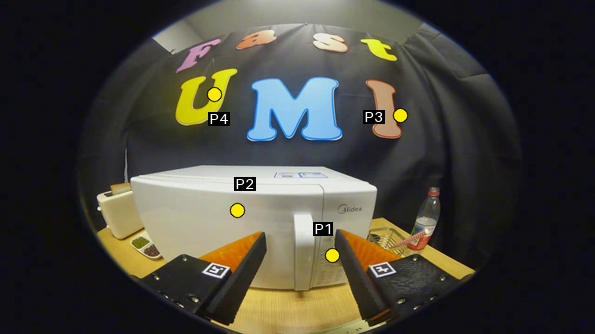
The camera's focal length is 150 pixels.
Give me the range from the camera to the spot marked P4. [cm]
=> 47.8 centimeters.
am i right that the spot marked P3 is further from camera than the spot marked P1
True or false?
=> True.
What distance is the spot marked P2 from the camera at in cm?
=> 15.4 centimeters.
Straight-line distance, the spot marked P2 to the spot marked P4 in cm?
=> 60.5 centimeters.
